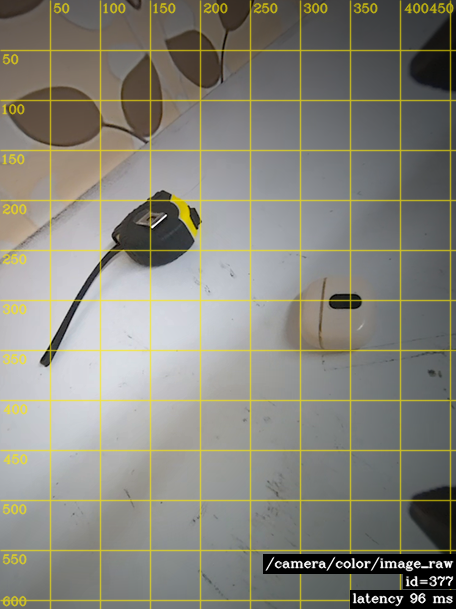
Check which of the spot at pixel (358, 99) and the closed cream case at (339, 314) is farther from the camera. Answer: The spot at pixel (358, 99).
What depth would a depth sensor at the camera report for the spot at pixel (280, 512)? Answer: 22.8 centimetres.
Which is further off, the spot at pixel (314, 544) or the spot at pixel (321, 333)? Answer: The spot at pixel (321, 333).
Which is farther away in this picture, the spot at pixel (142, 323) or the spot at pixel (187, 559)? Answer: The spot at pixel (142, 323).
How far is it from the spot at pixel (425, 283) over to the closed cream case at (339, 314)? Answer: 6.4 centimetres.
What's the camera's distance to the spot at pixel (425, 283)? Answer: 28.8 centimetres.
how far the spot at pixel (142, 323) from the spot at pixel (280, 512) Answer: 17.8 centimetres.
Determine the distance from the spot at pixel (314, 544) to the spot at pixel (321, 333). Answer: 11.9 centimetres.
